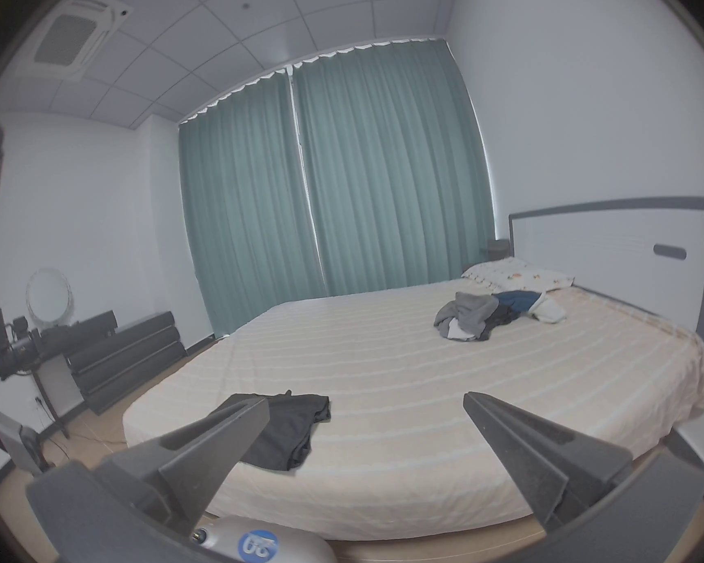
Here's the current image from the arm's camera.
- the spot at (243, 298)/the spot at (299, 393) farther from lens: the spot at (243, 298)
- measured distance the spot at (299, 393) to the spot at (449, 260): 69.6 in
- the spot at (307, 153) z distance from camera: 72.3 in
